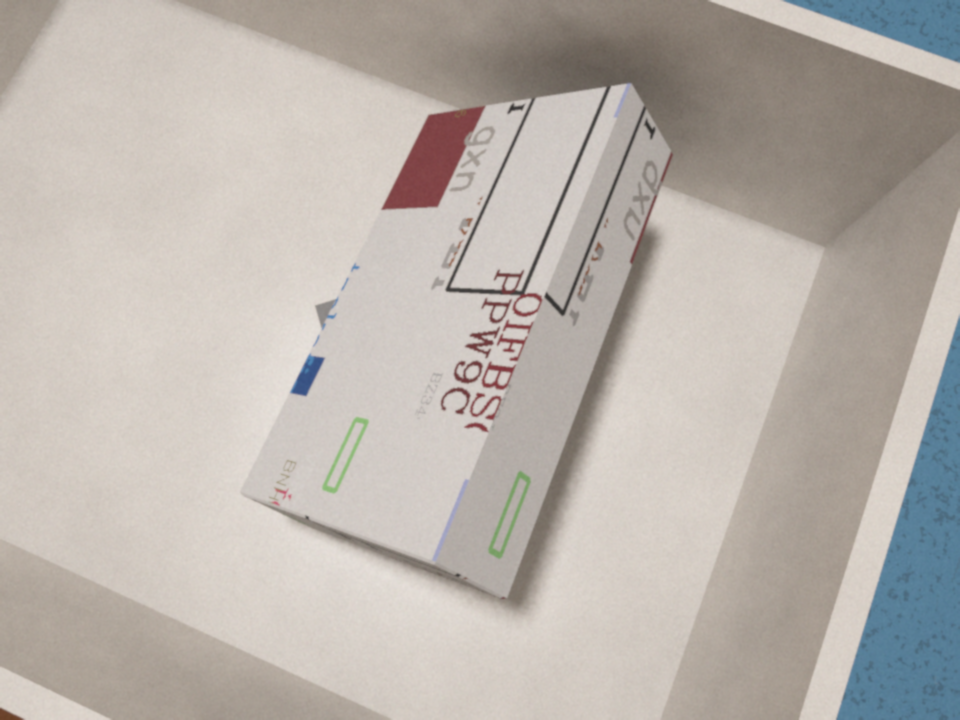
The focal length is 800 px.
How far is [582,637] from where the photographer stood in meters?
0.31

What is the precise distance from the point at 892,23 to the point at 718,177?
0.13 meters

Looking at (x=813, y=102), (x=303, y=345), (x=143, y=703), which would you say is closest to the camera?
(x=143, y=703)

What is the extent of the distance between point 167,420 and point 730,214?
253mm

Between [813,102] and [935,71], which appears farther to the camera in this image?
[813,102]

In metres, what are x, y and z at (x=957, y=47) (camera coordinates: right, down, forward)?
(0.218, -0.143, 0.367)

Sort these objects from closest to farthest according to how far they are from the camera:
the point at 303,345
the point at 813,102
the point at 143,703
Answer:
the point at 143,703
the point at 813,102
the point at 303,345

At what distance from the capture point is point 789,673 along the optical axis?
209 mm

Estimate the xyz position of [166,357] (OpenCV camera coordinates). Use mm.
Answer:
(-131, -1, 335)

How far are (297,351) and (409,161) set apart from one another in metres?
0.09

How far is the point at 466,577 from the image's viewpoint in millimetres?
219

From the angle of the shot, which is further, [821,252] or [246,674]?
[821,252]

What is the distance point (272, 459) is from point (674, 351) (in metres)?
0.17

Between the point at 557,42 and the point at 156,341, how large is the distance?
0.20 metres

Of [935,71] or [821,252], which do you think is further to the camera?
[821,252]

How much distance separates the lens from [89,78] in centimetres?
36.4

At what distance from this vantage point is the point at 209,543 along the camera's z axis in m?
0.32

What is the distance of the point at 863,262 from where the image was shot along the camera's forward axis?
0.935 feet

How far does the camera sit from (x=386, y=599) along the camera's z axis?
31.3cm

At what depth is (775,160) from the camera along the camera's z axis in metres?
0.30

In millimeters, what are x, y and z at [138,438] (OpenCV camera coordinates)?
(-139, 32, 328)

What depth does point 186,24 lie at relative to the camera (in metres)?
0.37

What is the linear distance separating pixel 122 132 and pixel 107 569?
0.19 m
